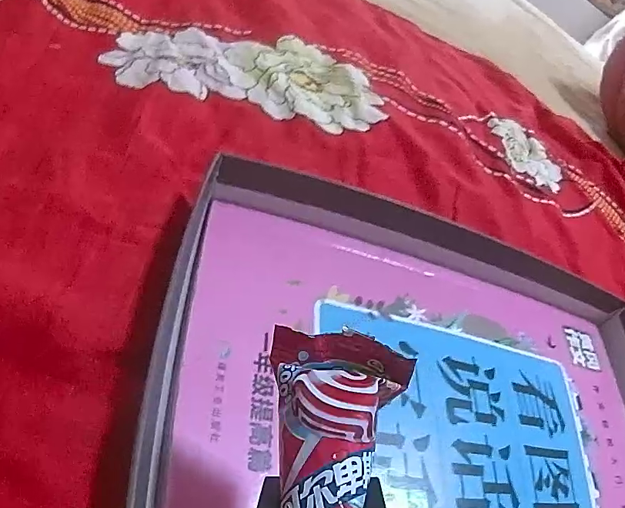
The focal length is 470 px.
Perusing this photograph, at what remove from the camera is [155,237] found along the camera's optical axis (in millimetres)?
205

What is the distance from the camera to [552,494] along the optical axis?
19.5 cm

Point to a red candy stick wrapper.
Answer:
(327,481)

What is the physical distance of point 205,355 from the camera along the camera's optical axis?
180 mm

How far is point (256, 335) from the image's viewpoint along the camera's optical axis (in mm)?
196

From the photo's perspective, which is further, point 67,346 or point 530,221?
point 530,221

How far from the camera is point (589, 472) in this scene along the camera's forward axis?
21.5cm

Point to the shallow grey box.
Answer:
(182, 303)

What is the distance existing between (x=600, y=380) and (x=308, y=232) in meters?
0.22

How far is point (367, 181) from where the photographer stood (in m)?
0.29

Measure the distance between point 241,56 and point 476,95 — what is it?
0.814 feet

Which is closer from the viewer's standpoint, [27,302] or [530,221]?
[27,302]

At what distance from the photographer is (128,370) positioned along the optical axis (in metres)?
0.16

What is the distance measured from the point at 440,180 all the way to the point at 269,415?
21.5 cm

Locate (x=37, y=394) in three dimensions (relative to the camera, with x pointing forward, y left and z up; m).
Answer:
(0.141, 0.097, -0.043)

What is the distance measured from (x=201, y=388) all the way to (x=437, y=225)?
15.6cm

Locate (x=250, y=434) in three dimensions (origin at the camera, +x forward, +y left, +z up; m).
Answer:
(0.165, 0.023, -0.066)

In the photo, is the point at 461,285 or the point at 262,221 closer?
the point at 262,221

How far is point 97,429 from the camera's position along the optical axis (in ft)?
0.47
